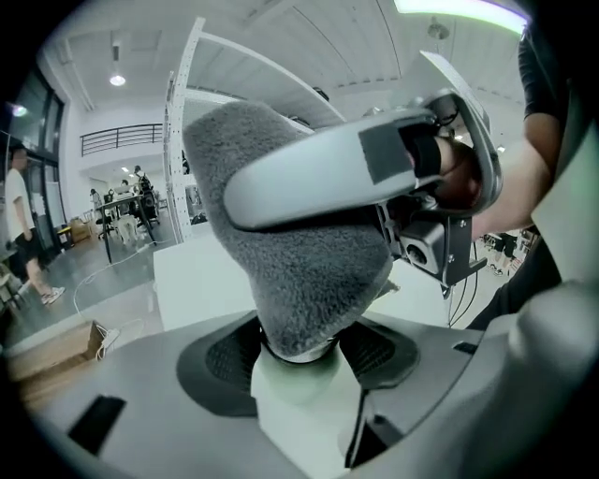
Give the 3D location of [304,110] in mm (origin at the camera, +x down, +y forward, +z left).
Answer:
(-1491, 1263, -69)

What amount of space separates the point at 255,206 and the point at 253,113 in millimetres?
56

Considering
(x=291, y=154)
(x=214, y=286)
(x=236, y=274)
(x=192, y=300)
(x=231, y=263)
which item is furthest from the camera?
(x=231, y=263)

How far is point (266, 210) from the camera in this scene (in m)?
0.06

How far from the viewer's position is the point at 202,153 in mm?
61

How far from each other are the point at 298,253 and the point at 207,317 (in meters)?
0.24

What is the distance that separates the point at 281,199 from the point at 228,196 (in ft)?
0.09

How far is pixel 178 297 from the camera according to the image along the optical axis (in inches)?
9.11

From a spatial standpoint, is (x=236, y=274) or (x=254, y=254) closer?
(x=254, y=254)

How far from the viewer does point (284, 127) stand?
0.07m

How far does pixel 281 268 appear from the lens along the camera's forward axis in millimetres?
70

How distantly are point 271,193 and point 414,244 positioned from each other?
112mm

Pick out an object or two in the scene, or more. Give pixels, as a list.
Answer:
- pale round drink container (298,407)

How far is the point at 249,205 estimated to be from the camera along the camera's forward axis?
0.210ft

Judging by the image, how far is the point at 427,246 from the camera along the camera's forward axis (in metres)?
0.08

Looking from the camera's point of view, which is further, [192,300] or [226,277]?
[226,277]

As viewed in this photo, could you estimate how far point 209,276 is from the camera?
1.013ft

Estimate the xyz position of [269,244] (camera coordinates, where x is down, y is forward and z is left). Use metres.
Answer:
(0.001, 0.072, 0.015)
